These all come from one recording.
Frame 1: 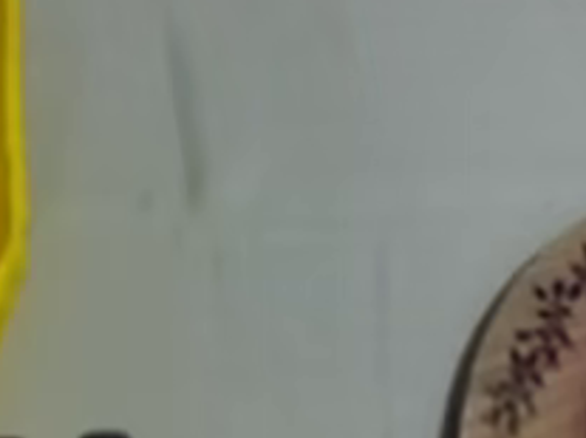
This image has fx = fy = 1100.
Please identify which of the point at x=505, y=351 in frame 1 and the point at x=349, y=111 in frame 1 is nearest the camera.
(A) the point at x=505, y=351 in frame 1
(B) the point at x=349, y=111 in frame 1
A
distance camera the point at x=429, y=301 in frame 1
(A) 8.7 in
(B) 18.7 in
B
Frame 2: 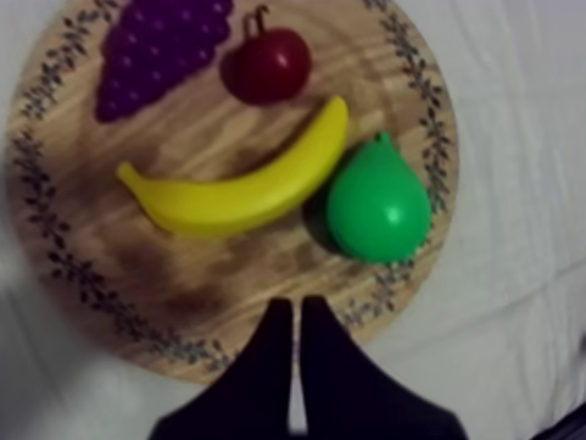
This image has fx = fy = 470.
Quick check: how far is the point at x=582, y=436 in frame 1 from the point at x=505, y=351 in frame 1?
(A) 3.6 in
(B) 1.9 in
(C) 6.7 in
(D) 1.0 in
B
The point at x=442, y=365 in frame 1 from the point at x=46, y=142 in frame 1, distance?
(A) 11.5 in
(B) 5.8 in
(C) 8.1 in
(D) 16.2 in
C
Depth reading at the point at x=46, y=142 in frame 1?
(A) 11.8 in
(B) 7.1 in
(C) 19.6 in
C
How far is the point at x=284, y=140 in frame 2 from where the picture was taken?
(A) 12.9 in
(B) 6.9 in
A
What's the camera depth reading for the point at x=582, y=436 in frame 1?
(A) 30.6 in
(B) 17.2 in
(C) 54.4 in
B
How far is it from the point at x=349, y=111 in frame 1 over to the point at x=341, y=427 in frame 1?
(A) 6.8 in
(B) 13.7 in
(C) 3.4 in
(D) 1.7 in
A
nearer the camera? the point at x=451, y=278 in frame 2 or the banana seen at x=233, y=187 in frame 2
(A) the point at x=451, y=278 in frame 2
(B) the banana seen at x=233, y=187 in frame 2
B
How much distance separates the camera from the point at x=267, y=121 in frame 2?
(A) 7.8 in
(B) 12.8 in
B
